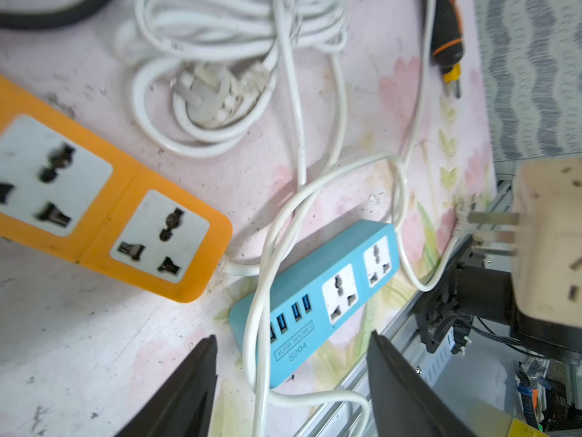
Q1. Imagine someone sliding the plug at column 581, row 245 over to the orange power strip at column 92, row 196. Right or left, in the image?
A1. left

Q2. Which vertical direction in the image should the gripper move in to line up with the plug at column 581, row 245?
A2. up

